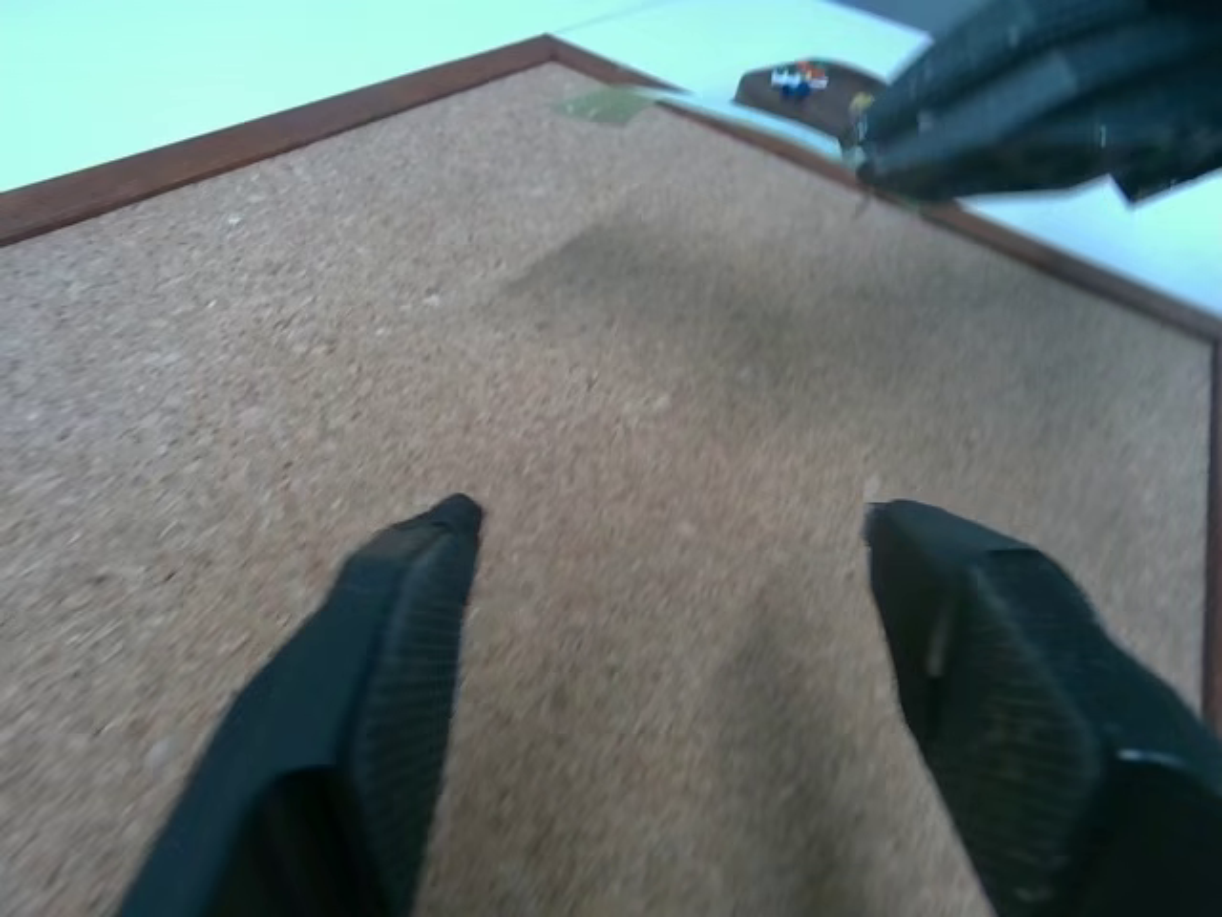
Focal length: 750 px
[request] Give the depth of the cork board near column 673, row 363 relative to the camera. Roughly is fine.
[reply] 0.18 m
